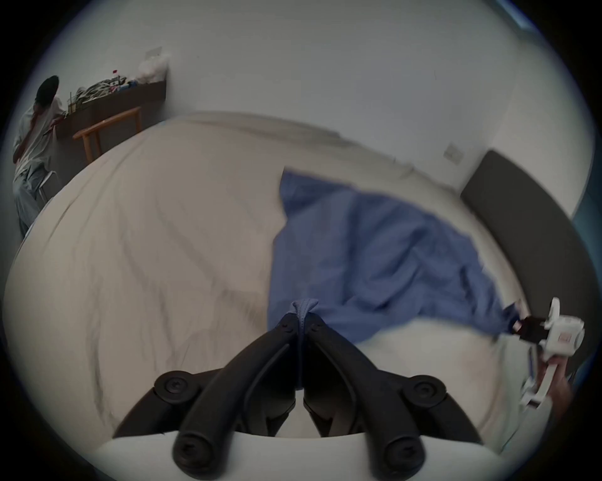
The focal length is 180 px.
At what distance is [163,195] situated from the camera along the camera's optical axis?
26.2cm

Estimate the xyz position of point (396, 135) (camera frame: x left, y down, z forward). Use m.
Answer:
(-0.565, -0.628, 0.842)

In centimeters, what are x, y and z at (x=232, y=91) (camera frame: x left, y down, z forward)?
(40.3, -87.5, 75.1)

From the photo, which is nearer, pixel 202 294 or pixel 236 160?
pixel 202 294

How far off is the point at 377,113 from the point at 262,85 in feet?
2.170

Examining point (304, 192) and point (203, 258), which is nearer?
point (203, 258)

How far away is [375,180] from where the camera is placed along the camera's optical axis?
566mm

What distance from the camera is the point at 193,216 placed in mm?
251

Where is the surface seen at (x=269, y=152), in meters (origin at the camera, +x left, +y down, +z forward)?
(0.098, -0.270, 0.495)

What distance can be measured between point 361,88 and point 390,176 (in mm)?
544

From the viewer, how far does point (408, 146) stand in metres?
0.870

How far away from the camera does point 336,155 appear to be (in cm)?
64.1

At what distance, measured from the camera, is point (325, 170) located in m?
0.497

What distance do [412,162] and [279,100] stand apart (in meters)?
0.897

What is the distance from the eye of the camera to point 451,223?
0.555m

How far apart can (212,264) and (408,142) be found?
1187 mm

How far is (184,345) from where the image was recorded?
133 mm

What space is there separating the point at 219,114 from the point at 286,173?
77.5 centimetres

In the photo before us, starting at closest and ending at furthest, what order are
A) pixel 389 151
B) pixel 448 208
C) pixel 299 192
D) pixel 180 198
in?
pixel 180 198 < pixel 299 192 < pixel 448 208 < pixel 389 151

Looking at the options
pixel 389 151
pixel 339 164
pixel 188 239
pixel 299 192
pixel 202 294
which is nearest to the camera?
pixel 202 294

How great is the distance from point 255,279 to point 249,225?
0.095 meters

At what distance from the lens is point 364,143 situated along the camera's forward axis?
0.919 metres

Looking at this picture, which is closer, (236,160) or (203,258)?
(203,258)
